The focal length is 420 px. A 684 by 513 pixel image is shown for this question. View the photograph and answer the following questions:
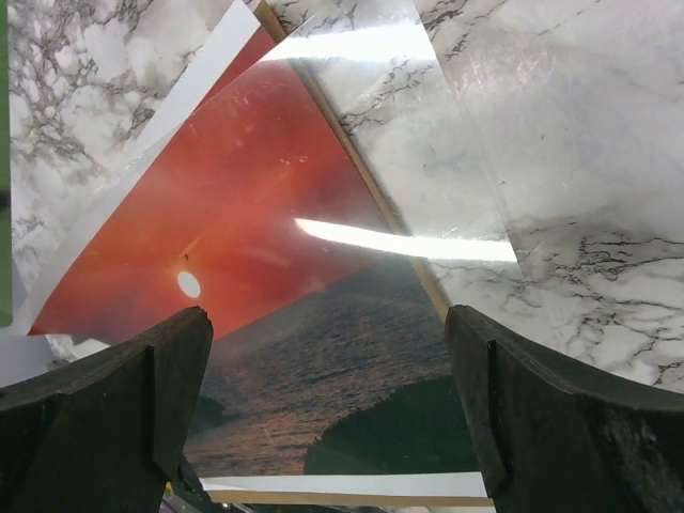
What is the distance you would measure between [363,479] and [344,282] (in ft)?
0.51

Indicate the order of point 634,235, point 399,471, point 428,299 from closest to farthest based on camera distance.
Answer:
point 634,235, point 428,299, point 399,471

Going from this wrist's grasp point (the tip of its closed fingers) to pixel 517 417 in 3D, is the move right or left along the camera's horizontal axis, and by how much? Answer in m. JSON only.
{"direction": "right", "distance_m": 0.044}

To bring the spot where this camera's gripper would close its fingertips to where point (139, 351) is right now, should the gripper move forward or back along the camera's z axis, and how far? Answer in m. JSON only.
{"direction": "back", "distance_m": 0.051}

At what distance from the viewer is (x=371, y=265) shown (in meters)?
0.23

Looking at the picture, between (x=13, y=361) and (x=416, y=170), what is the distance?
79.8cm

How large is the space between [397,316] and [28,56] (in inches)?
16.83

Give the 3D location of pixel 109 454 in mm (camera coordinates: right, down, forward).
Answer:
(-48, 40, 84)

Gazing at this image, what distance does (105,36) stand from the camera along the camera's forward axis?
0.31 m

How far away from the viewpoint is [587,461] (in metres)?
0.07

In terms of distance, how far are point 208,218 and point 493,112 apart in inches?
8.27

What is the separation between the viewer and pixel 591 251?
16.9 cm

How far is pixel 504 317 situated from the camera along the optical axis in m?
0.20

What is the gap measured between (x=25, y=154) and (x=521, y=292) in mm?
547

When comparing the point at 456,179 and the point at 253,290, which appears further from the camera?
the point at 253,290

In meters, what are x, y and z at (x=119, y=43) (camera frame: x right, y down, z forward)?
(-0.166, -0.159, 0.305)

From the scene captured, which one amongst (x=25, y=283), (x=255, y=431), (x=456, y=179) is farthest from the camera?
(x=25, y=283)

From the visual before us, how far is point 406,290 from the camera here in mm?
226

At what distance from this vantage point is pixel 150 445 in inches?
3.98

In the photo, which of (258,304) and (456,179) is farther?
(258,304)

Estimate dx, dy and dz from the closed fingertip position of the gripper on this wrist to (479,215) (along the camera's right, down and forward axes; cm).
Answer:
(6.7, -3.9, 4.2)

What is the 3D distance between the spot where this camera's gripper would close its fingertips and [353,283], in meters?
0.10

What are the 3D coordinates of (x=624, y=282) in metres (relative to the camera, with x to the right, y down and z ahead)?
(0.112, 0.010, 0.166)

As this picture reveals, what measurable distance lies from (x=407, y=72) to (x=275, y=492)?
37.1 cm

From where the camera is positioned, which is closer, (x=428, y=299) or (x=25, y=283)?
(x=428, y=299)

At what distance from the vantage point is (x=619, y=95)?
14.7cm

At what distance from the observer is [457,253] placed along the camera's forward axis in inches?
8.03
